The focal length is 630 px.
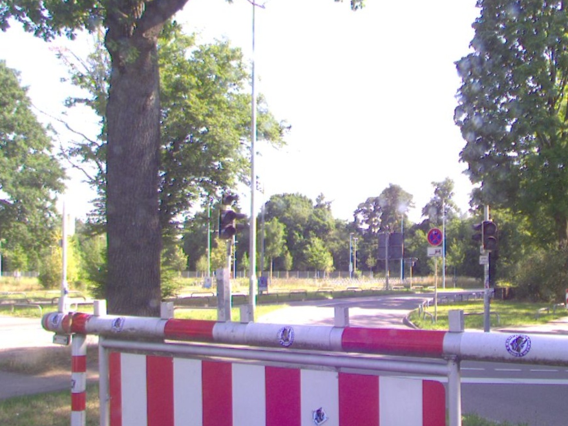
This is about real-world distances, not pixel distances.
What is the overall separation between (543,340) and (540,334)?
5.37 feet

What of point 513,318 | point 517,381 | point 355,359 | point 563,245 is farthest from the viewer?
point 563,245

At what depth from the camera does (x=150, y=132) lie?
1085cm

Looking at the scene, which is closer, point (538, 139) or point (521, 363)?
point (521, 363)

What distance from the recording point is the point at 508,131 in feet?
115

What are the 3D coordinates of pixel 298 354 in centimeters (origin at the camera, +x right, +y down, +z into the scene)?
(30, 267, 1231)

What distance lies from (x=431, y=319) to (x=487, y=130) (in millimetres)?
15606

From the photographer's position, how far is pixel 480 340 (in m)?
16.5

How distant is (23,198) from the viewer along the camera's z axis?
1996 inches

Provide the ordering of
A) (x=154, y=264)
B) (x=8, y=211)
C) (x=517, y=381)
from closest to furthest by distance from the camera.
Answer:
(x=517, y=381)
(x=154, y=264)
(x=8, y=211)

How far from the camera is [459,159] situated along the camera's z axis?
124 ft

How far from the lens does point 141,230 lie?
35.2 ft

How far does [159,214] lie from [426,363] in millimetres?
5476

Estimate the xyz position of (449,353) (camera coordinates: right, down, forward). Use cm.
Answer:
(366, 297, 1351)

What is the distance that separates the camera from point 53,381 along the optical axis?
8.69 meters

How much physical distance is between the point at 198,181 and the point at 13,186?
2189 cm

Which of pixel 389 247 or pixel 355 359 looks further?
pixel 389 247

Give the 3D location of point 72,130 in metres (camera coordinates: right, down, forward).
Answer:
(-10.41, -3.88, 33.32)

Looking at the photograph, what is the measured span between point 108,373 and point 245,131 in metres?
21.8

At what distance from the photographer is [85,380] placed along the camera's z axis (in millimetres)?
8651

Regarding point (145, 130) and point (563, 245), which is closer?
point (145, 130)

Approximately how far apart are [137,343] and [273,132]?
21.6 metres

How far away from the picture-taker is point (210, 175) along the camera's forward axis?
32160mm
